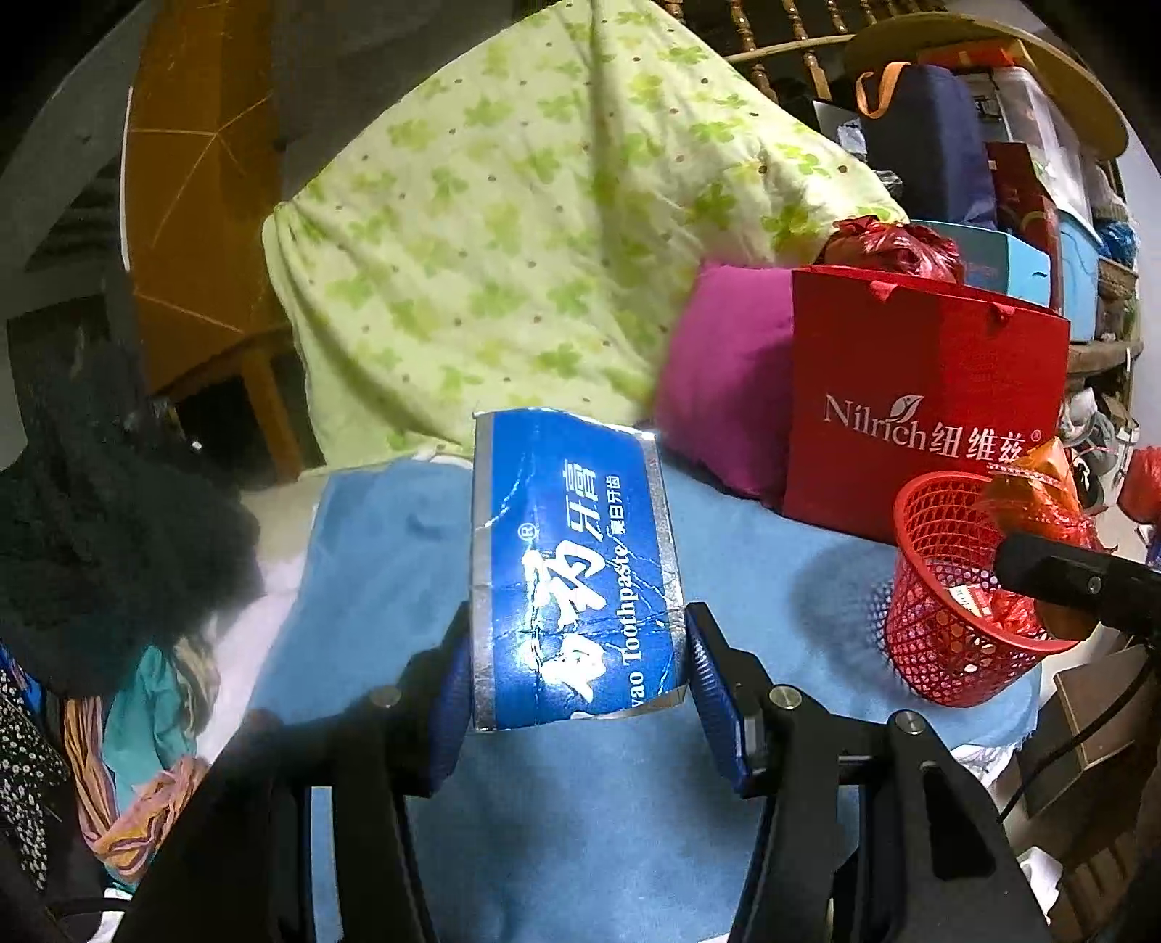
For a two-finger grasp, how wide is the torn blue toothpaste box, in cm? 5.3 cm
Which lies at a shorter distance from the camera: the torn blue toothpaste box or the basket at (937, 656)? the torn blue toothpaste box
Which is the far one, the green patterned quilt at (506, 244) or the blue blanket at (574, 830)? the green patterned quilt
